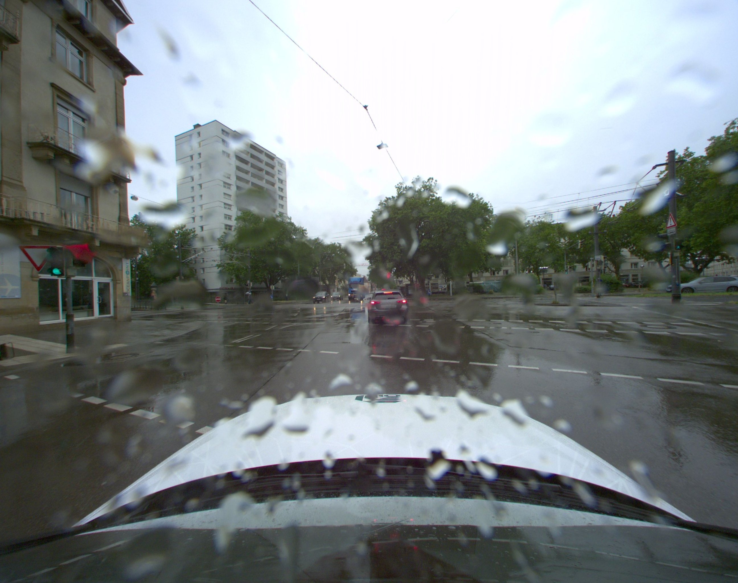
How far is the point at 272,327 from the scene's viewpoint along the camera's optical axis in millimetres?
12234

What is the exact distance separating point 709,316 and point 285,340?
15201 mm

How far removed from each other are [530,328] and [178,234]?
77181 mm

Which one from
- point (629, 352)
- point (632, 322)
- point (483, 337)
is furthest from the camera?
point (632, 322)

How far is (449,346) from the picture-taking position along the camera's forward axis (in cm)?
695

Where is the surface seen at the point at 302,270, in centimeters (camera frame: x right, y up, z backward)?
(-1628, 430, -6301)

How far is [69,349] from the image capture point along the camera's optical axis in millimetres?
8303

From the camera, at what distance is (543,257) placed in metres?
58.3

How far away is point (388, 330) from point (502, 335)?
436cm

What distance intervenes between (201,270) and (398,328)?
77.6 m

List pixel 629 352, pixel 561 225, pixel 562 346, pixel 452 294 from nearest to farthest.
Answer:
pixel 629 352 → pixel 562 346 → pixel 452 294 → pixel 561 225

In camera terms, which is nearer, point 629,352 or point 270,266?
point 629,352

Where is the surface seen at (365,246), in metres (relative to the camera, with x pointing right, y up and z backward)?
(-1.38, 7.19, -45.85)

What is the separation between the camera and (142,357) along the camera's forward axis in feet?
23.3

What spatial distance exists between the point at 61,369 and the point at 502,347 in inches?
394

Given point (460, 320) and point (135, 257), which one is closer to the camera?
point (460, 320)

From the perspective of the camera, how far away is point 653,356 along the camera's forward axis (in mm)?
5629

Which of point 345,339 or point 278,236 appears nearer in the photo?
point 345,339

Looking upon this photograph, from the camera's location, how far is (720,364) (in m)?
5.01

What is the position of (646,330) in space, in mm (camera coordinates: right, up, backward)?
(7887, -1161, -8010)

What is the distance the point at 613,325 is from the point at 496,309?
6.51m

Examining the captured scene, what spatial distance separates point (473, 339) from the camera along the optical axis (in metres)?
7.66

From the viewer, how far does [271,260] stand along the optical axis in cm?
6138
